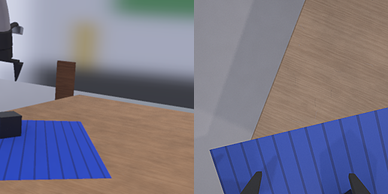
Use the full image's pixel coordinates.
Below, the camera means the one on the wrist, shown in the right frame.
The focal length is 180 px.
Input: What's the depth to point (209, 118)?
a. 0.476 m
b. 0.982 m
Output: b
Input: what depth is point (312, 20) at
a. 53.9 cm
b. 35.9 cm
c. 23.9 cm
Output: c
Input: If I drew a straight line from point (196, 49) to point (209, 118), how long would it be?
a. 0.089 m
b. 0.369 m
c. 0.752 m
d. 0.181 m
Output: b
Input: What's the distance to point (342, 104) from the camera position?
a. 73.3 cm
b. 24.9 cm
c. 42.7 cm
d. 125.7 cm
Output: b
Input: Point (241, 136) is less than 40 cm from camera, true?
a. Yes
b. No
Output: b
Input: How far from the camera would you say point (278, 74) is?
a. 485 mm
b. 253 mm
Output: b
